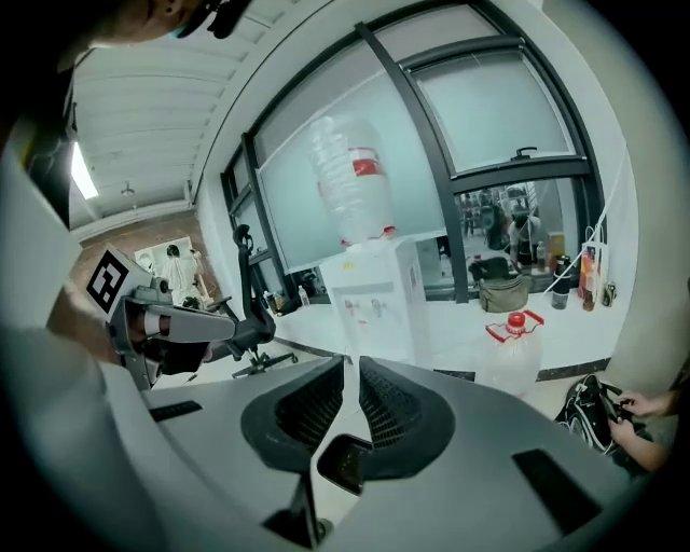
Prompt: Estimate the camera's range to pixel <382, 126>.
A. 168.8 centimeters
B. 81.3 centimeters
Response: B

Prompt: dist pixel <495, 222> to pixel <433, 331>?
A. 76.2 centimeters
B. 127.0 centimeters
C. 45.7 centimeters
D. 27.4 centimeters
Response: A

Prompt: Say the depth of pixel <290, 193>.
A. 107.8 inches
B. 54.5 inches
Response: B

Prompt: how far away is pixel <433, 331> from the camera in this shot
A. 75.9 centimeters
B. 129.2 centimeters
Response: A

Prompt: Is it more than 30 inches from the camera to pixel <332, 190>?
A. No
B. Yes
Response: A

